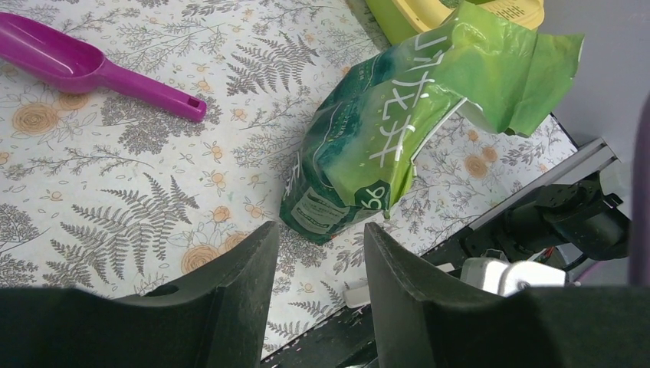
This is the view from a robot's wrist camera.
- If this photo were printed as a transparency, would the green bag located at (481, 68) appear on the left or right when viewed face-up?
- right
- If the green bag located at (481, 68) were knocked straight sideways toward the farther of the photo's left and right edges, which edge would it head for, right or left?
- left
